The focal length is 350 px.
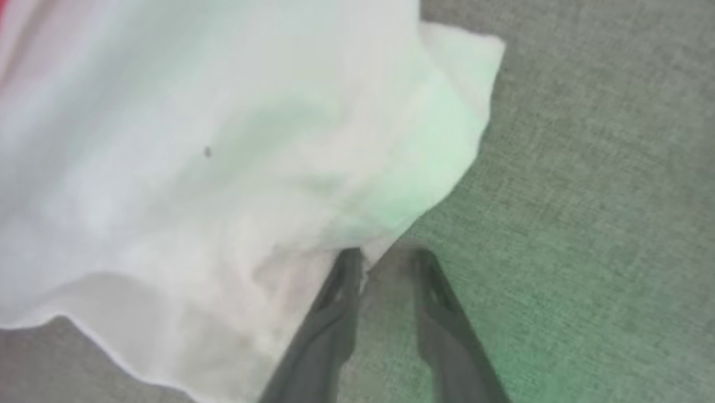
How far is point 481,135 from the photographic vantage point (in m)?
0.099

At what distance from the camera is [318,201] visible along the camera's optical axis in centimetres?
9.8

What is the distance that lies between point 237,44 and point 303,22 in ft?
0.061

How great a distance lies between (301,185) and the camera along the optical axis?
9.8 cm

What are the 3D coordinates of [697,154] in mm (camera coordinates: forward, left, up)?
(95, -102, 14)

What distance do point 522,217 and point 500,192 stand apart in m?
0.010

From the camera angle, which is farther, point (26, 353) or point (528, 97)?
point (26, 353)

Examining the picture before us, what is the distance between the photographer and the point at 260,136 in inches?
3.78

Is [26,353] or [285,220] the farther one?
[26,353]

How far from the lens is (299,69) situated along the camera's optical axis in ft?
0.300

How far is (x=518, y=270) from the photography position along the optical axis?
0.340ft

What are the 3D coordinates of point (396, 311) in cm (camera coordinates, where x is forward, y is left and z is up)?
(10.9, -1.2, -3.4)

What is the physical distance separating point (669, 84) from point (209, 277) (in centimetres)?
14.5

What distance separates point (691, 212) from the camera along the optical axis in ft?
0.319

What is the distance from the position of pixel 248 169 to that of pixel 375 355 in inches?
2.73

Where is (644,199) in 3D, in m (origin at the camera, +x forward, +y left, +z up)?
(0.098, -0.087, 0.001)

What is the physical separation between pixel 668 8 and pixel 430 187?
8.8 centimetres

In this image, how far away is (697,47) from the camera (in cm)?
9.2

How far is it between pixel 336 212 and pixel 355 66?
0.039 metres

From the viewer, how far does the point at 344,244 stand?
0.319 ft
